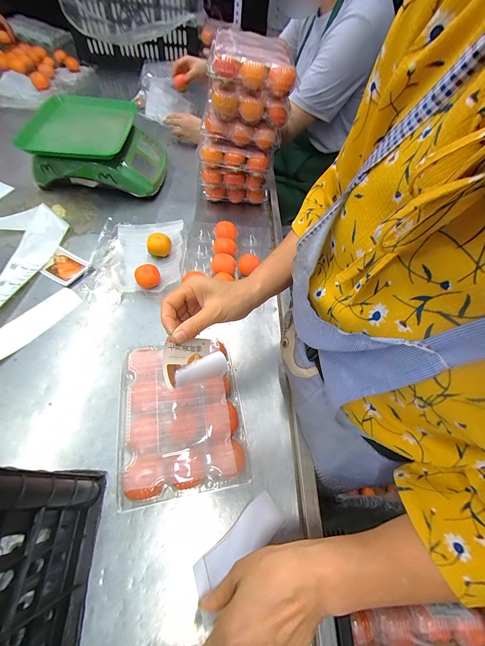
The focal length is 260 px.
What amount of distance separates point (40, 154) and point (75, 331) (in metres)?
0.45

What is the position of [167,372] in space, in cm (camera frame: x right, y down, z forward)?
(-7.8, 5.1, 27.2)

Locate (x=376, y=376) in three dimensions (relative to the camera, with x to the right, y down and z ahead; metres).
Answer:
(0.108, 0.043, 0.211)

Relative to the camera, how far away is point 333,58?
2.022 feet

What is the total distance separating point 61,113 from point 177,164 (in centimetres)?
31.1

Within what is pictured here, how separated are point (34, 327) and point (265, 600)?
520 millimetres

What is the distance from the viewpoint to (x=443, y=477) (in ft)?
0.85

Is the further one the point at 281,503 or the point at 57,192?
the point at 57,192

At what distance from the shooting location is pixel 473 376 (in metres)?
0.15

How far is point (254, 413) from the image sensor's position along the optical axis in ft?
1.38

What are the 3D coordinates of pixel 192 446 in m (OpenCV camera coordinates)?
(-0.066, 0.162, 0.347)

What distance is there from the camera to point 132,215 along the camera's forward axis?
629mm

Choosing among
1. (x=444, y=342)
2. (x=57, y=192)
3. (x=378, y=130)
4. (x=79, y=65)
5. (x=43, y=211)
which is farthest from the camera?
(x=79, y=65)

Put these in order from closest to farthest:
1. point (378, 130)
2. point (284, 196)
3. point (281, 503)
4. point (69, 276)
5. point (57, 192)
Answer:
1. point (378, 130)
2. point (281, 503)
3. point (69, 276)
4. point (57, 192)
5. point (284, 196)

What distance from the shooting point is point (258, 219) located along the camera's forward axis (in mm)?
673

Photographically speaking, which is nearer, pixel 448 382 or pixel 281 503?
pixel 448 382

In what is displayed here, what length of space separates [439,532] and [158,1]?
1426mm

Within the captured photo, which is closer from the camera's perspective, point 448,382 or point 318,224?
point 448,382

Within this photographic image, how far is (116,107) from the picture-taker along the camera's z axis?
75.6cm

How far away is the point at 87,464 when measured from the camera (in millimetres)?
361

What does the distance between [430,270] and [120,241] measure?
60.0 centimetres

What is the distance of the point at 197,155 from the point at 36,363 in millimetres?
722

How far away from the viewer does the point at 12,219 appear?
2.005 ft
